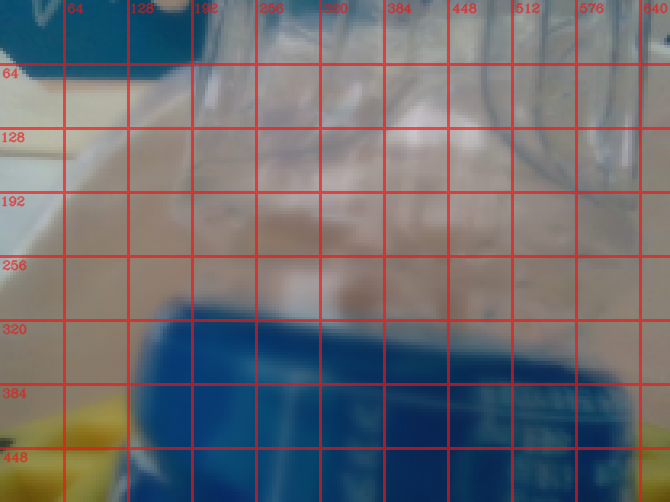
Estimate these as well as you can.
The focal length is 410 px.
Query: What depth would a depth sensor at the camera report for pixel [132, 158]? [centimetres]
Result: 13.3 cm.
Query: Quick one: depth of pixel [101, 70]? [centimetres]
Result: 38.0 cm.
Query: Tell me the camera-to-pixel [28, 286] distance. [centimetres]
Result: 12.0 cm.
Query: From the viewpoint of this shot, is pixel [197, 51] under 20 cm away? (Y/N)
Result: N.
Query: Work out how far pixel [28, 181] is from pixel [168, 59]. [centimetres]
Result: 30.0 cm.
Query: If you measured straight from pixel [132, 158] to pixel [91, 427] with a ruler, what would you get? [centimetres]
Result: 9.2 cm.
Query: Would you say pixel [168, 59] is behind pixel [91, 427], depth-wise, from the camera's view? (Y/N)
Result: Y.
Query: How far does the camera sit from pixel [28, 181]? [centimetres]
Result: 51.6 cm.
